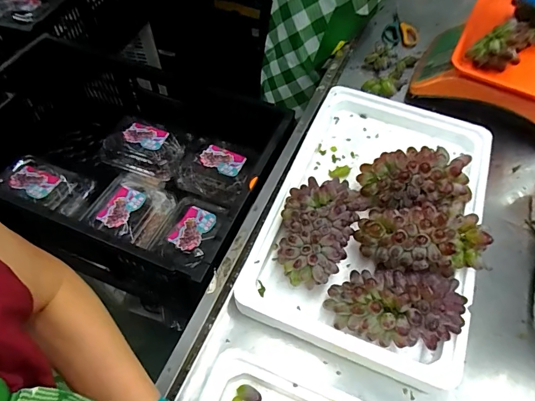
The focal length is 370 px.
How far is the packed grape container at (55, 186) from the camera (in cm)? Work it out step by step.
Edges: (11, 169), (87, 202)
Real span ~ 17.4 cm
Apparent span = sqrt((87 - 11)**2 + (202 - 169)**2) = 83 px
Depth = focal length * real span / apparent span = 370 * 17.4 / 83 = 77.6 cm
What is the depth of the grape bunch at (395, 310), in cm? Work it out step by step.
Edges: (324, 302), (464, 313)
Real span ~ 17.9 cm
Apparent span = sqrt((464 - 324)**2 + (313 - 302)**2) = 140 px
Depth = focal length * real span / apparent span = 370 * 17.9 / 140 = 47.3 cm
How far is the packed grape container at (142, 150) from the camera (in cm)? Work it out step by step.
Edges: (104, 139), (179, 164)
Real span ~ 18.2 cm
Apparent span = sqrt((179 - 104)**2 + (164 - 139)**2) = 79 px
Depth = focal length * real span / apparent span = 370 * 18.2 / 79 = 85.2 cm
